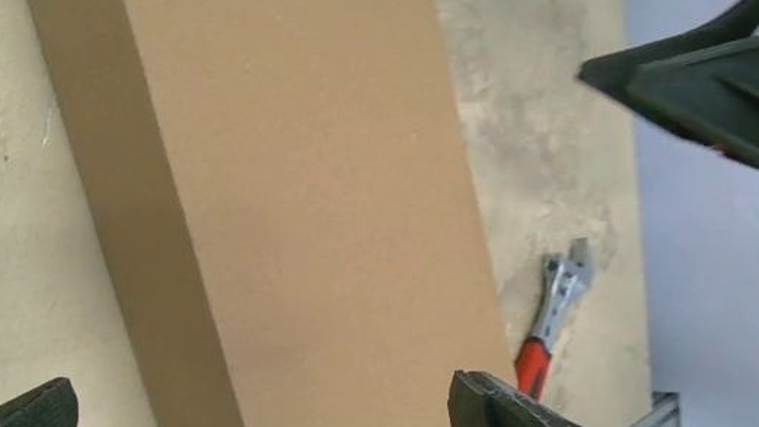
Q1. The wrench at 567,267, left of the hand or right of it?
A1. right

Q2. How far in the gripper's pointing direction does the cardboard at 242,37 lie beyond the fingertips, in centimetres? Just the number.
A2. 14.2

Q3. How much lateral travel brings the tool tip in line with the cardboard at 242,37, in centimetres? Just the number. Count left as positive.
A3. 1.5

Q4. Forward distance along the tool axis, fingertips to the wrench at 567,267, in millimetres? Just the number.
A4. 272

